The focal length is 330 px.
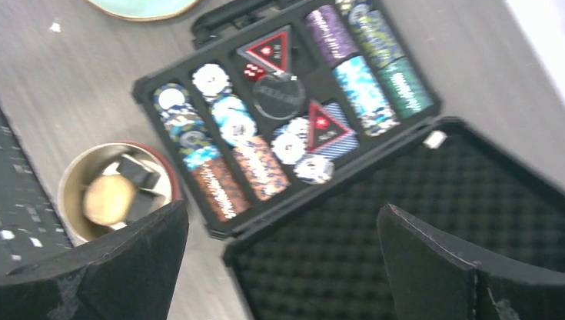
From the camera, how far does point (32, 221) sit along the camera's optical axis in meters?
0.402

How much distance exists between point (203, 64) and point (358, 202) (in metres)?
0.244

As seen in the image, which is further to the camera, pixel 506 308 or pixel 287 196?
pixel 287 196

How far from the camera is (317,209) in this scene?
1.271ft

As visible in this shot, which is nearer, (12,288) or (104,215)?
(12,288)

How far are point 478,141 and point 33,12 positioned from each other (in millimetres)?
581

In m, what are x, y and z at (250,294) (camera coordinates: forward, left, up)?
(0.341, 0.033, -0.140)

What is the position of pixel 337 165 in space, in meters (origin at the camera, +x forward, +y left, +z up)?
(0.398, -0.065, -0.006)

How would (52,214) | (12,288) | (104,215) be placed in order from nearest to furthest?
(12,288)
(104,215)
(52,214)

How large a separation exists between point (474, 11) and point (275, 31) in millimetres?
319

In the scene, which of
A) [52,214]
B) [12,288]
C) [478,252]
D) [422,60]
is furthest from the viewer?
[422,60]

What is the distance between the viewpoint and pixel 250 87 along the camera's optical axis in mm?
401

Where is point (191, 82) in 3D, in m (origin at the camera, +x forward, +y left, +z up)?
(0.393, 0.106, 0.090)

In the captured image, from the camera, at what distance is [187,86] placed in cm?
39.2

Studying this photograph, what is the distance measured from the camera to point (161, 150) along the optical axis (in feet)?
1.400

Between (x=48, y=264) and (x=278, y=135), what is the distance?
322 millimetres

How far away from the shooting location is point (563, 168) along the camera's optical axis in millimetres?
484

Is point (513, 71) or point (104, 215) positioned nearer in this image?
point (104, 215)

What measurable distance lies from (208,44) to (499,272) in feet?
1.283

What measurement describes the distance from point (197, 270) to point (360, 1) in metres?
0.396

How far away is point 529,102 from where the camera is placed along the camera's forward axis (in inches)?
19.35

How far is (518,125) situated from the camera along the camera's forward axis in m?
0.485

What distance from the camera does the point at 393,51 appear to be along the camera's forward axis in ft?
1.336
